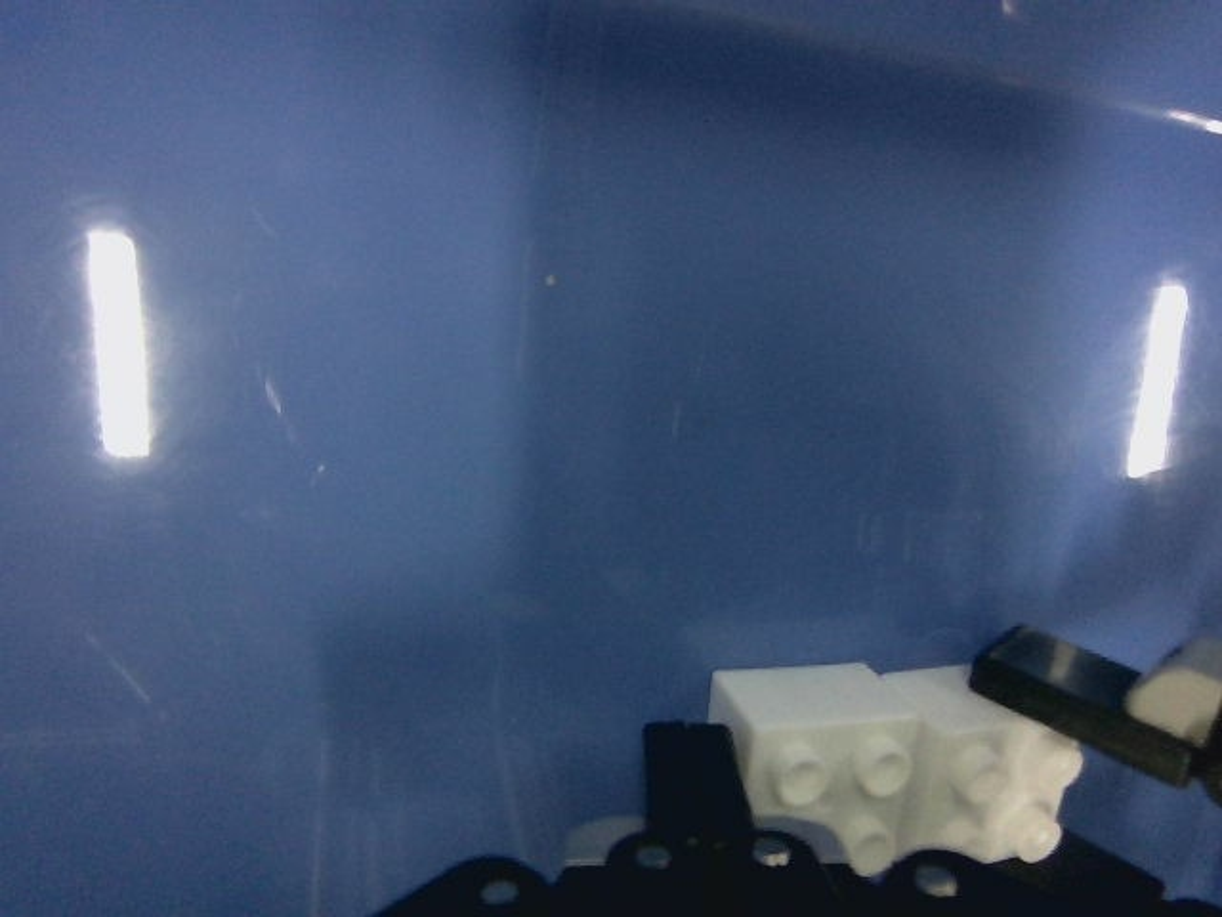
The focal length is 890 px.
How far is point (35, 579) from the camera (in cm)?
13.3
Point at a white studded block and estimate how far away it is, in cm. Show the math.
Location: (825, 740)
Opposite edges: (738, 752), (912, 775)
Size in pixels = sqrt((912 - 738)^2 + (775 - 752)^2) = 176 px
True size: about 3.2 cm
Depth = focal length * true size / size in pixels = 890 * 3.2 / 176 = 16.2 cm
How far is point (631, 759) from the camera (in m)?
0.17
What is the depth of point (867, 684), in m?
0.17
